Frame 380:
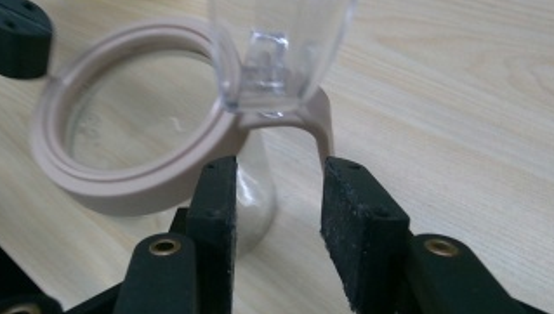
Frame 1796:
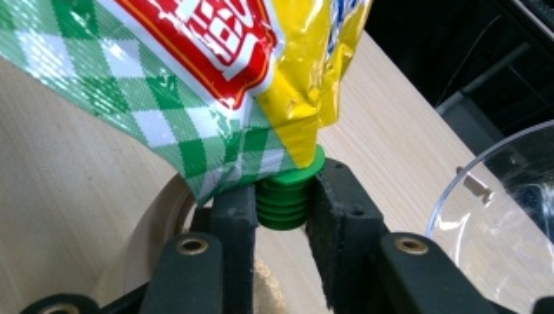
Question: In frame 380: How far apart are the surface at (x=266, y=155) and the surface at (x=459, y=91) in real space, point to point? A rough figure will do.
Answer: ~0.12m

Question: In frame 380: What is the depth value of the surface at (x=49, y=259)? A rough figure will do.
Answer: 0.20m.

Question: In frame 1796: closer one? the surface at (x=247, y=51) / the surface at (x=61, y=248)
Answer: The surface at (x=247, y=51).

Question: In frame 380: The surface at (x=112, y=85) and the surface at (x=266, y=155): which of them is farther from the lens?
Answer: The surface at (x=266, y=155), by depth.

